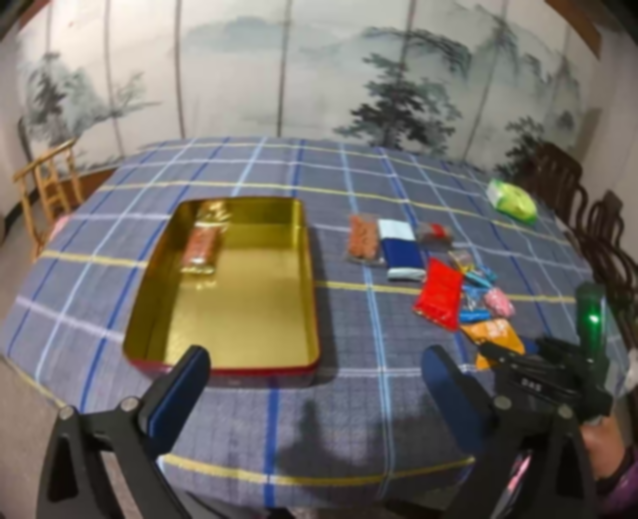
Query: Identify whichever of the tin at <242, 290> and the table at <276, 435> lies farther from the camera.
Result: the tin
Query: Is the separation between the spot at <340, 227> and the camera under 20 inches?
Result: yes
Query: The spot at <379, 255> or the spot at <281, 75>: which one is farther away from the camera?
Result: the spot at <281, 75>
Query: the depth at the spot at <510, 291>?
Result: 13.4 inches
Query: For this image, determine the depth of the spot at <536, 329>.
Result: 11.4 inches
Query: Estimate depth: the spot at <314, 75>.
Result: 36.3 inches
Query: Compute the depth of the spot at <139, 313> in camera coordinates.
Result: 8.2 inches
